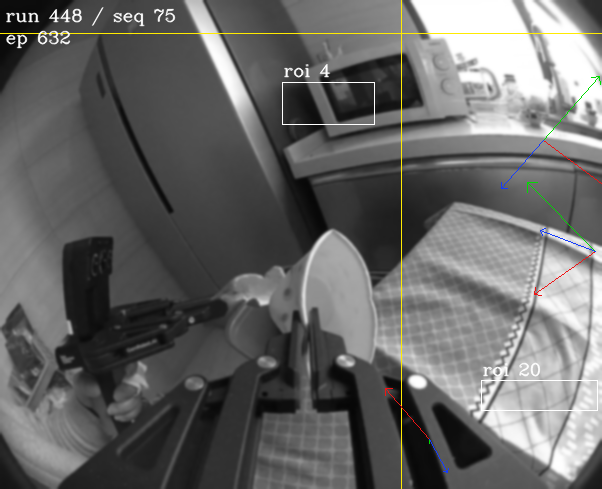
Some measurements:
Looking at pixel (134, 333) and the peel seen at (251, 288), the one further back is the peel seen at (251, 288).
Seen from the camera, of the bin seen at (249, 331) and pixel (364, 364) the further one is the bin seen at (249, 331).
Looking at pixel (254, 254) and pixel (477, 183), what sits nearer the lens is pixel (477, 183).
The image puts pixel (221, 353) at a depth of 50 inches.
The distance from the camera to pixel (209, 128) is 18 inches.
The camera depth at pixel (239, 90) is 16 inches.
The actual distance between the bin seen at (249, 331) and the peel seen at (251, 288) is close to 8 inches.
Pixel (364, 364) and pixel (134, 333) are 7 inches apart.
